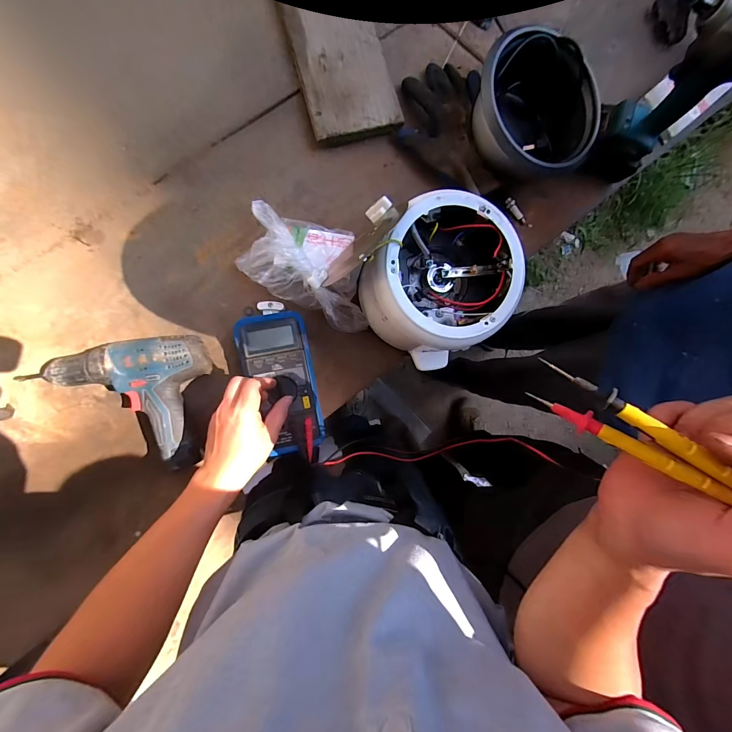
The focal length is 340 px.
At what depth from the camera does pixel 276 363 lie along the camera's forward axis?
479mm

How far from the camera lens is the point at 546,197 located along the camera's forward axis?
0.573 meters

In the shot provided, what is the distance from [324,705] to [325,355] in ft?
1.285

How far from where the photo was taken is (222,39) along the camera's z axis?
49.5 cm

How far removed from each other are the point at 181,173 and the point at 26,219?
208 mm

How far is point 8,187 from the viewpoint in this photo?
0.451 meters

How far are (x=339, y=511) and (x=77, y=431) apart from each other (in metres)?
0.378

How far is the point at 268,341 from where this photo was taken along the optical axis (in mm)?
483

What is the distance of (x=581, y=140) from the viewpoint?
52.3 centimetres

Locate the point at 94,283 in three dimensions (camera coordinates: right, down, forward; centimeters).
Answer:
(-37.2, -11.2, 47.0)

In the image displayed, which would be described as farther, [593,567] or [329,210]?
[329,210]

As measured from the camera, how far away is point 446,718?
211 millimetres

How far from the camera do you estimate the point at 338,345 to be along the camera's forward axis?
0.531 meters

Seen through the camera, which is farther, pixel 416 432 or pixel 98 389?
pixel 416 432

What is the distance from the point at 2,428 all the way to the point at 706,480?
0.720m

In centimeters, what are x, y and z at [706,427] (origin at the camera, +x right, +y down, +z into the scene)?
(19.0, 3.5, 19.1)

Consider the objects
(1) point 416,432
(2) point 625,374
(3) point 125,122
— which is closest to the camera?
(3) point 125,122

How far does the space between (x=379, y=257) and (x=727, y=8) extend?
0.444m

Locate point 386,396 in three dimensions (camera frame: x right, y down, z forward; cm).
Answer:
(8.2, 12.0, 134.7)

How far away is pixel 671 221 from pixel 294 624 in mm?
2281

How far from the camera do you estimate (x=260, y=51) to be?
1.623 ft

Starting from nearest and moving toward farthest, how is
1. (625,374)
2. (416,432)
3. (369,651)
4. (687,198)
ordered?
1. (369,651)
2. (625,374)
3. (416,432)
4. (687,198)

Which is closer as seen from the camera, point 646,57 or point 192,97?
point 192,97
